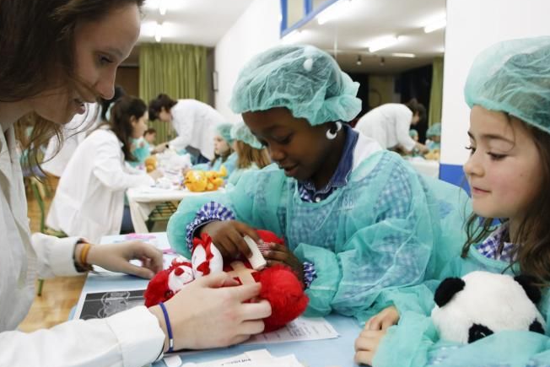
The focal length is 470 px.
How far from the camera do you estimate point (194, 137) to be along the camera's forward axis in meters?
6.05

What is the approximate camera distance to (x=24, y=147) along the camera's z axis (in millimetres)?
1259

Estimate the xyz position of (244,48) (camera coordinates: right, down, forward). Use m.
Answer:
(-0.48, -2.11, 7.61)

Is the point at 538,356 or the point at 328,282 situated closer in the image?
the point at 538,356

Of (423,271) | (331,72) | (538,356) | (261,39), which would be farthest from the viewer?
(261,39)

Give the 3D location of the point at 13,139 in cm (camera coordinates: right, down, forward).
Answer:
(-61, -10, 112)

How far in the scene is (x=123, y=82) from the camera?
11.9m

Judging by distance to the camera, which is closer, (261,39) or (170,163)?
(170,163)

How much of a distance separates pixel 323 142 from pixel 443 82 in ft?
4.81

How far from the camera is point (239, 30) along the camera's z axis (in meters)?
8.01

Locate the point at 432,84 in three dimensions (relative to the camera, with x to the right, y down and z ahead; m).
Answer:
(0.85, -0.53, 2.61)

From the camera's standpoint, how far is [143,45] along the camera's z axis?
34.5 ft

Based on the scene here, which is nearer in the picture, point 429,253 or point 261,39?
point 429,253

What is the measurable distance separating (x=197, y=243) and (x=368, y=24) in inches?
109

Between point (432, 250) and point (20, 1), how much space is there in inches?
41.3

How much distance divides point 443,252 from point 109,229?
2925mm

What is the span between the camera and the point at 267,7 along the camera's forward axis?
632cm

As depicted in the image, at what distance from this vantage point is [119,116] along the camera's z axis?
399 centimetres

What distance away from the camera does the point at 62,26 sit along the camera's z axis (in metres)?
0.88

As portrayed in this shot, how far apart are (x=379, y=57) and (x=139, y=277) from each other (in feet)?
7.70

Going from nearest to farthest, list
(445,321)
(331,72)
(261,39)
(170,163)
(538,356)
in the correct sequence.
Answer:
(538,356)
(445,321)
(331,72)
(170,163)
(261,39)

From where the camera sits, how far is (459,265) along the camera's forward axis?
1144mm

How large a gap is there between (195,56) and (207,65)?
35 centimetres
